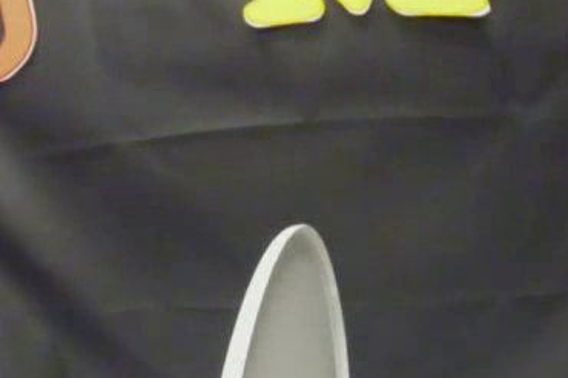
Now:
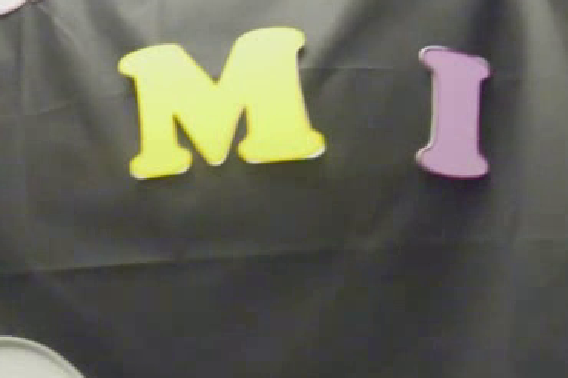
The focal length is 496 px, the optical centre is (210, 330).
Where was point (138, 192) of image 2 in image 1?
[255, 45]
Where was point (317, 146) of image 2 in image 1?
[480, 4]
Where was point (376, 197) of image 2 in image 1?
[541, 68]
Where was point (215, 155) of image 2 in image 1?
[356, 4]
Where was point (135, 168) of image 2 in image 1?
[250, 15]
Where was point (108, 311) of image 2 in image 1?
[219, 186]
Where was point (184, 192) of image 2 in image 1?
[317, 45]
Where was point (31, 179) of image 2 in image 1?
[102, 38]
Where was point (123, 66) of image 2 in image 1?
out of view
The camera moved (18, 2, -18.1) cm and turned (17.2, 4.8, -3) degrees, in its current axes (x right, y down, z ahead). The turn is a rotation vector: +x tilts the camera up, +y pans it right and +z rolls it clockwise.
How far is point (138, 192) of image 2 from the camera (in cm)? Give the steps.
Same point in image 1: (255, 45)
Lens distortion: too large to triangulate
Estimated depth ≈ 99.6 cm
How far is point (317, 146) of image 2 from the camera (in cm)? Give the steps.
Same point in image 1: (480, 4)
Lens distortion: too large to triangulate
Estimated depth ≈ 86.5 cm
